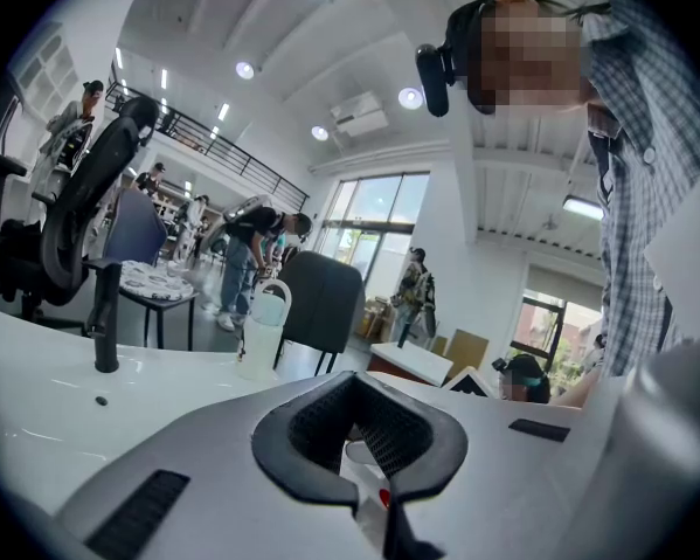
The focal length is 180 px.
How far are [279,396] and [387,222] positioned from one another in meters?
4.489

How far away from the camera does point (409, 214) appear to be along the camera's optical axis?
3946 millimetres

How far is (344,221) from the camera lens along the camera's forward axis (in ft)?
16.431

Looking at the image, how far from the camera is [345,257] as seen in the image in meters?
4.694

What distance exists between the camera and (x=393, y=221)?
4163 millimetres

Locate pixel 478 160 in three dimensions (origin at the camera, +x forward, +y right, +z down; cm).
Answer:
(138.7, 131.0, -123.3)

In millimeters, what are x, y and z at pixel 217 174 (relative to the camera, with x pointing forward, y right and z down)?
(3751, -3555, -2872)

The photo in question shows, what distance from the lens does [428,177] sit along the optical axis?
3.894 m

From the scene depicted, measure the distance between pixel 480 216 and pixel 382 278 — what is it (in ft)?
7.564

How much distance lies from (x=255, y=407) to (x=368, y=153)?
560.3 centimetres

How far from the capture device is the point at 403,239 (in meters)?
3.884

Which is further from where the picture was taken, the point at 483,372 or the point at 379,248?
the point at 379,248

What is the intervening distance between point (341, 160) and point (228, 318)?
212.55 inches

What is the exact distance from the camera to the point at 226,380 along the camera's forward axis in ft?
0.930

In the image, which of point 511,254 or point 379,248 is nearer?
point 511,254

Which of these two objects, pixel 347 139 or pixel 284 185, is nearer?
pixel 347 139

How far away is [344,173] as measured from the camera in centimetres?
529.7

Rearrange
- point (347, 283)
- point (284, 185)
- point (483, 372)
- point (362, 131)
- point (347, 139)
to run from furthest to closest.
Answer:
1. point (284, 185)
2. point (347, 139)
3. point (362, 131)
4. point (483, 372)
5. point (347, 283)

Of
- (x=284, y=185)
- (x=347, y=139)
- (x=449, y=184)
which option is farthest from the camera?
(x=284, y=185)

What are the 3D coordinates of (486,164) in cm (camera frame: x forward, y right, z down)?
(137.5, 140.3, -120.6)

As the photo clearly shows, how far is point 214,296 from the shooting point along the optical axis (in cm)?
192.6

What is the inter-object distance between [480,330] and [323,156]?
6.818m

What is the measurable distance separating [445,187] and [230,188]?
5.514 metres
